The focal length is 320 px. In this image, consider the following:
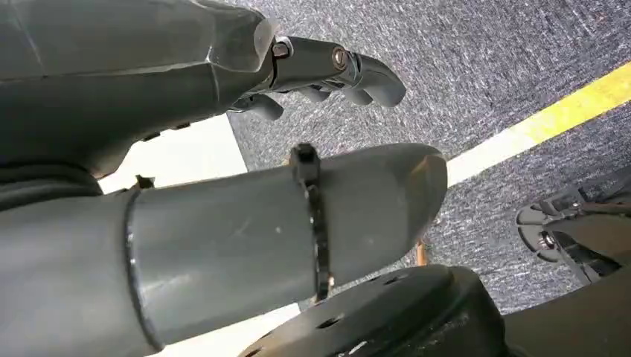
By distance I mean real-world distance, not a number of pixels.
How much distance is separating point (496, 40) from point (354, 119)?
324mm

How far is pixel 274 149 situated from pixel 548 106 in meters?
0.707

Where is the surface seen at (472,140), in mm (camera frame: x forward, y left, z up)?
(550, -263, 68)

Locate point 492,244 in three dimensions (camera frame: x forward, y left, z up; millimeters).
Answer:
(558, -302, -113)

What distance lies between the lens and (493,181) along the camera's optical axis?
535 mm

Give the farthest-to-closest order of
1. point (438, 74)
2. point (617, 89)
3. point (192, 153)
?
point (192, 153) > point (438, 74) > point (617, 89)

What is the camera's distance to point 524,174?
49.8 centimetres

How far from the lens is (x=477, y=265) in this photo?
58.5 centimetres

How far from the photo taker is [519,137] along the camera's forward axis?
1.621 ft

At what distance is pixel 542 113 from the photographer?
1.530 feet

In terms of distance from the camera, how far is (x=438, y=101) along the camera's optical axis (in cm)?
58.4

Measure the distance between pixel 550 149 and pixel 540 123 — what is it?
4.0 centimetres

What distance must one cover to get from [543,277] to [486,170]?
0.192 metres

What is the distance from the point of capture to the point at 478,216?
0.567 metres

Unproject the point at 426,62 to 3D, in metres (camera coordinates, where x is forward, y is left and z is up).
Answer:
(0.587, -0.195, 0.217)

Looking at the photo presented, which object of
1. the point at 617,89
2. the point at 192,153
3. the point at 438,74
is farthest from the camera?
the point at 192,153

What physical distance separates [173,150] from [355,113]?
0.590m

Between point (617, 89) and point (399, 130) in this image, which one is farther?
point (399, 130)

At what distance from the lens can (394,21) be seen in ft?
2.034

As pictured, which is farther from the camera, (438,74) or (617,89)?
(438,74)

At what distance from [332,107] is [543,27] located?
444mm

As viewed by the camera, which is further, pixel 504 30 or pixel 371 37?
pixel 371 37

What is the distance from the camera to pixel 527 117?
1.582 feet
